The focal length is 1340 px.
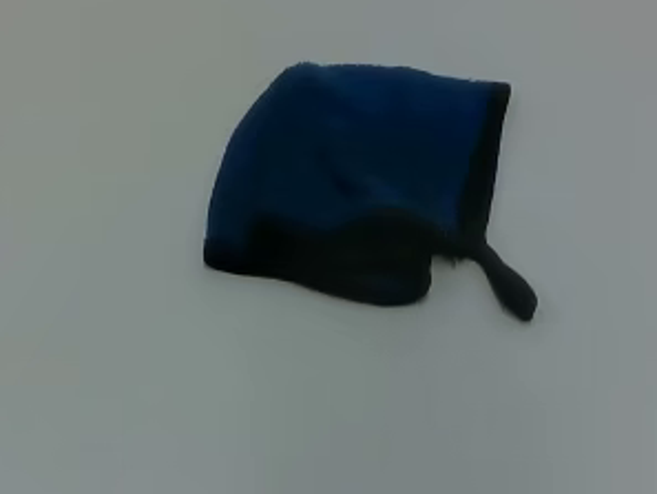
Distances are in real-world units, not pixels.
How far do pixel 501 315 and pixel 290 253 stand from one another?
93mm

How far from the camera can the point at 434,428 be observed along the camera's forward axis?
21.31 inches

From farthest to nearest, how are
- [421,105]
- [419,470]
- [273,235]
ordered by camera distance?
1. [421,105]
2. [273,235]
3. [419,470]

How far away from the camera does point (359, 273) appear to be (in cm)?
58.4

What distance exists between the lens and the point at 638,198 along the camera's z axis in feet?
2.038

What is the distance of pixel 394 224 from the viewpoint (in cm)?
59.5

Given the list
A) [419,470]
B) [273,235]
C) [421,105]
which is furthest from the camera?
[421,105]

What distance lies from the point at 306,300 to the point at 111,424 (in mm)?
101

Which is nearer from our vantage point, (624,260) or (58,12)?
(624,260)

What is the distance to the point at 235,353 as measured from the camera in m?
0.557

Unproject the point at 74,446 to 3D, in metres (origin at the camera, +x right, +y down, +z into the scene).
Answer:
(-0.101, 0.079, 0.524)

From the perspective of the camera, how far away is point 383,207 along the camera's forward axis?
599 millimetres

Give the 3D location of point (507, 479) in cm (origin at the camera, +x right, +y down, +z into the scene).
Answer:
(7.0, 9.1, 53.0)

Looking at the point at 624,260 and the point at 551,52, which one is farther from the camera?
the point at 551,52

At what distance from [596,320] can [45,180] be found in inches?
9.82

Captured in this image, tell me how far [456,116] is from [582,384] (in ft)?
0.484

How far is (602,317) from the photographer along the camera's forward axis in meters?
0.581

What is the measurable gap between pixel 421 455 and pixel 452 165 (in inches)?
5.88

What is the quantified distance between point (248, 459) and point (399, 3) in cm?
26.9

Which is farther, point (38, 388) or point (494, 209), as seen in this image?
point (494, 209)

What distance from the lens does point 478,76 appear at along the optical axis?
661 millimetres

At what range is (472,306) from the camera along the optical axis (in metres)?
0.579

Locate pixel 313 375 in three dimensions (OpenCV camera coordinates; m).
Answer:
(-0.006, 0.053, 0.553)
